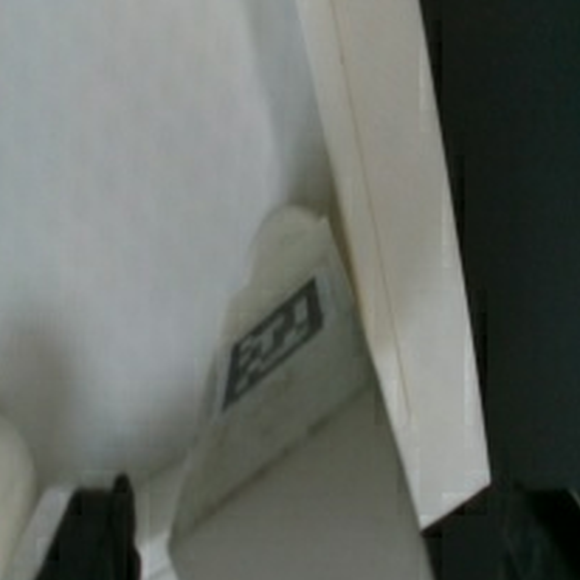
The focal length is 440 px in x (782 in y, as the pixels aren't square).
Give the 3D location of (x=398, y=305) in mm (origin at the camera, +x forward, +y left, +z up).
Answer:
(123, -30, -2)

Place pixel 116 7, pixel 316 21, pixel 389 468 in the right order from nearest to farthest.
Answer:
pixel 389 468 → pixel 316 21 → pixel 116 7

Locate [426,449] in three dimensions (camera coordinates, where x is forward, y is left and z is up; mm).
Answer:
(130, -40, -26)

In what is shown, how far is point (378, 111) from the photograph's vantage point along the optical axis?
114mm

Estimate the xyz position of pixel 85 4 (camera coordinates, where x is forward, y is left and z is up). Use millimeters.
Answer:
(132, 60, 48)

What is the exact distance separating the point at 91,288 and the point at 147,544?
50 millimetres

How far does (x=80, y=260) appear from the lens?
14.4 cm

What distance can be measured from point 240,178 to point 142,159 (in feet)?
0.101

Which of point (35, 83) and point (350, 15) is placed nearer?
point (350, 15)

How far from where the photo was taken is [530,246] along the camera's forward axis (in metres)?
0.151

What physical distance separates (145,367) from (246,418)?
0.298 ft

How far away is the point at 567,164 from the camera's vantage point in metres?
0.147

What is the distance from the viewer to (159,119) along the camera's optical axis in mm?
138

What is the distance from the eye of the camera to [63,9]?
13.2 centimetres

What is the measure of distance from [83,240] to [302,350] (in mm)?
98

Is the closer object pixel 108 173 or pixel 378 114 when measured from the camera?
pixel 378 114

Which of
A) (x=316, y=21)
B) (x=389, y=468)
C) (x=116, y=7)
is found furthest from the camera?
(x=116, y=7)

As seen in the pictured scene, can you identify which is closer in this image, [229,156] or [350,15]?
[350,15]

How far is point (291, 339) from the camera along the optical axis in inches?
3.17

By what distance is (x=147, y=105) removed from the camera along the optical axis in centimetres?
13.7

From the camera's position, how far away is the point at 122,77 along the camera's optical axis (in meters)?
0.135

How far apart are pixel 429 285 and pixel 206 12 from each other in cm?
7.9

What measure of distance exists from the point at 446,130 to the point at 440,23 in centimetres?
1.9
